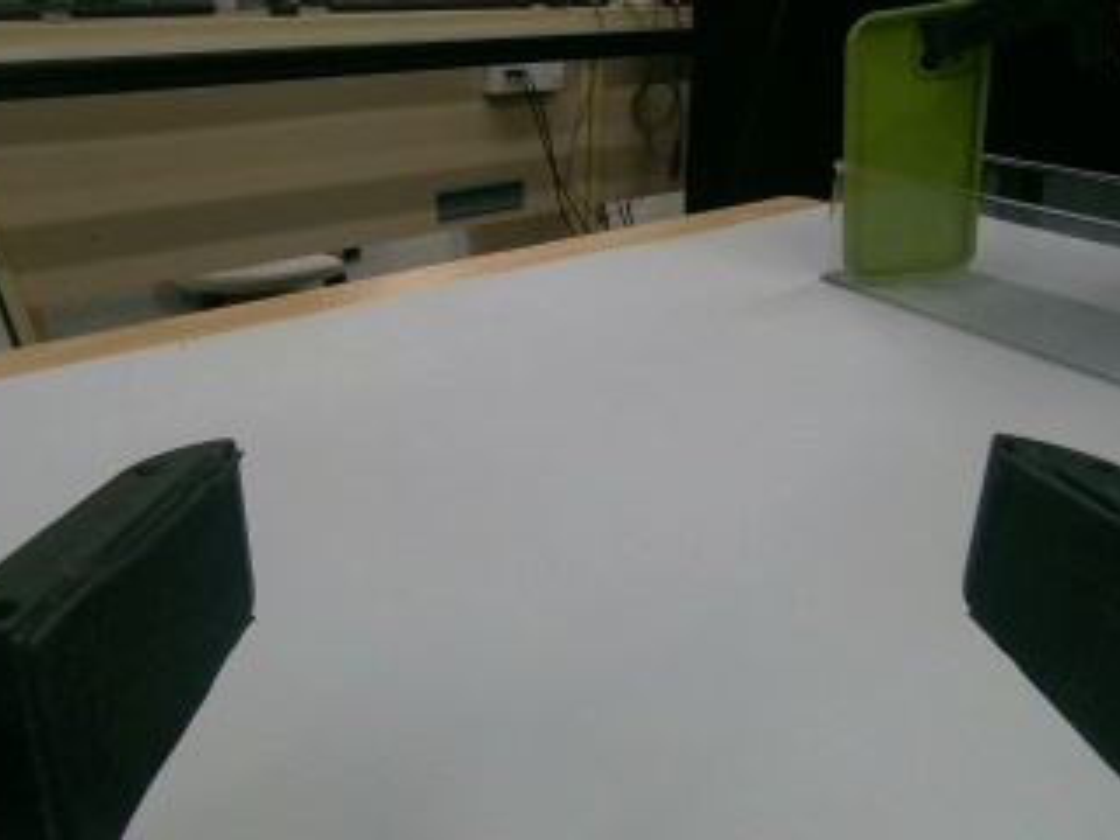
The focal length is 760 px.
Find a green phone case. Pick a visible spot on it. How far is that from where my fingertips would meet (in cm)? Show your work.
Where the fingertips would meet: pixel (590, 470), depth ≈ 11.4 cm
Green phone case: pixel (915, 103), depth ≈ 44.9 cm
Forward = object depth - fingertip depth = 44.9 - 11.4 = 33.5 cm
Right of the fingertips ≈ 22.2 cm
Down from the fingertips ≈ -19.6 cm
Distance = sqrt(forward^2 + right^2 + down^2) = sqrt(33.5^2 + 22.2^2 + (-19.6)^2) = 44.7 cm
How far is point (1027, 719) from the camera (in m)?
0.196
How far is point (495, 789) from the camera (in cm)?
18.2
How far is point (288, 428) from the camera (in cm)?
33.4
